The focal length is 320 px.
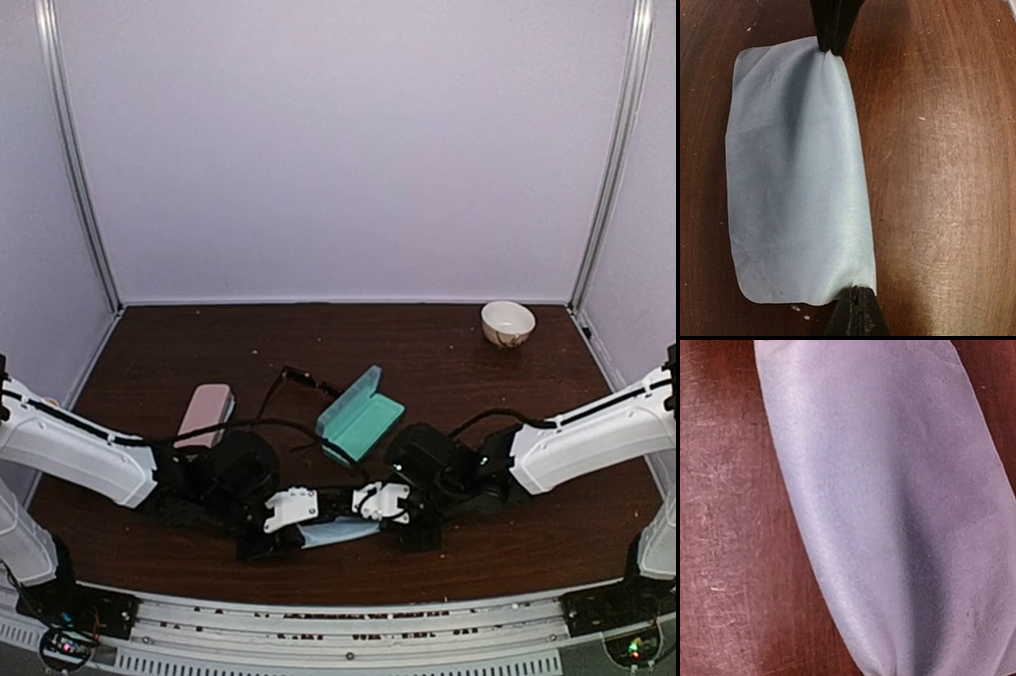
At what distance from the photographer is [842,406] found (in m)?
0.095

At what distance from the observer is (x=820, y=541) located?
9.0 centimetres

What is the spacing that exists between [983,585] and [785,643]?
65 millimetres

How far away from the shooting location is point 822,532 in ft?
0.296

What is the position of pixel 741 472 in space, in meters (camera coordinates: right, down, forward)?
(-0.033, -0.011, 0.095)

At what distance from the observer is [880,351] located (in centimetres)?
10.1

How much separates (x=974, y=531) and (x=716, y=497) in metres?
0.081

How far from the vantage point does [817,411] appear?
9.3 centimetres

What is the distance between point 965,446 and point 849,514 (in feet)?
0.148

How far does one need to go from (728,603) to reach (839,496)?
47mm

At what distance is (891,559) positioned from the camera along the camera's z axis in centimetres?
9.3

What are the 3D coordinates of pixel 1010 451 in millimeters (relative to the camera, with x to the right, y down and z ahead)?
(57, -20, 103)

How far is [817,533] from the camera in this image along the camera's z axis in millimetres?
90

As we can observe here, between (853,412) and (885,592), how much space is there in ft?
0.179

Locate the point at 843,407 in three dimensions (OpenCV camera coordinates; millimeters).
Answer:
(-2, -31, 95)

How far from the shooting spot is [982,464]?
0.329 feet

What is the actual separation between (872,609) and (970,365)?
0.092 m

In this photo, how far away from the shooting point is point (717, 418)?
97 mm
